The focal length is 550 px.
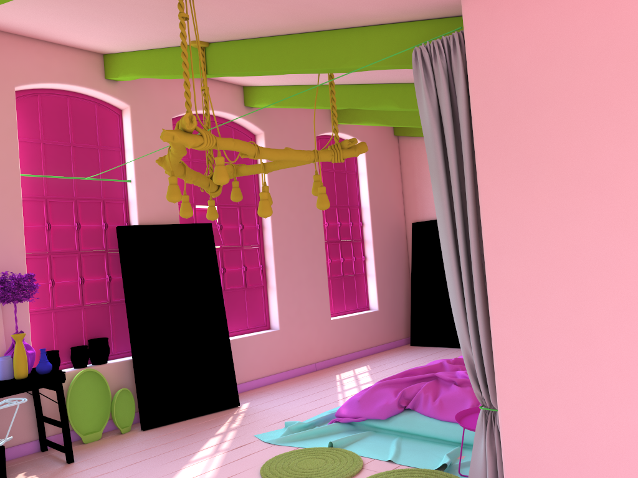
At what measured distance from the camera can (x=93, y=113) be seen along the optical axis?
20.6 feet

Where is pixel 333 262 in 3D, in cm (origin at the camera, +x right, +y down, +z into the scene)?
(24, 28, 906)

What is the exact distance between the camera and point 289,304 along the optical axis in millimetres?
7967

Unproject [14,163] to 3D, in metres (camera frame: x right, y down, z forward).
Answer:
(-2.99, -0.80, 5.42)

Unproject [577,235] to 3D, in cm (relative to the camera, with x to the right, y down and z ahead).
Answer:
(117, -4, 250)

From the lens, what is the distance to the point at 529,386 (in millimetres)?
2670

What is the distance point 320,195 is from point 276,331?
4065 mm

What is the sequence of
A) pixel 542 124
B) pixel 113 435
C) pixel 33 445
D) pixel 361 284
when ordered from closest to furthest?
1. pixel 542 124
2. pixel 33 445
3. pixel 113 435
4. pixel 361 284

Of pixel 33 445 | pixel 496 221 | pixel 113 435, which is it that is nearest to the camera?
pixel 496 221

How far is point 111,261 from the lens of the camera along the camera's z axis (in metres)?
6.29

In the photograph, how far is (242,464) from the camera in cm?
455

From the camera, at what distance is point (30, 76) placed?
220 inches

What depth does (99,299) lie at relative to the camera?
6152 millimetres

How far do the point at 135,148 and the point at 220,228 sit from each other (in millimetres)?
1580

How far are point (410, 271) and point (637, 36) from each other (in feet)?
26.5

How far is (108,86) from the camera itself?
244 inches

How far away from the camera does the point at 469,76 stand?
9.29ft

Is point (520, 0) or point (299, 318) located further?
point (299, 318)

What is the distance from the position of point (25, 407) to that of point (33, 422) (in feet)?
0.58

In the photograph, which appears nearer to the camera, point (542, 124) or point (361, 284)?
point (542, 124)

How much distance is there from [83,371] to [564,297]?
185 inches

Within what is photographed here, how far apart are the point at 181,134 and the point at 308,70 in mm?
1306
